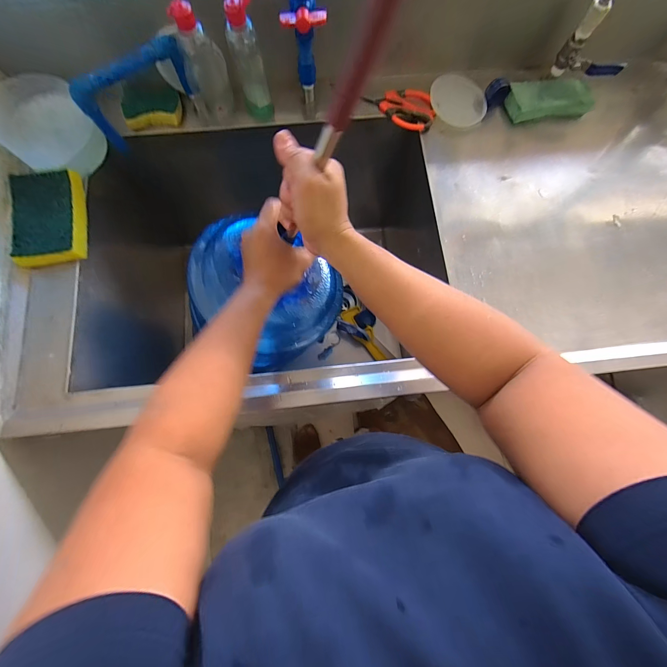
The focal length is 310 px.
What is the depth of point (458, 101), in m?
0.57
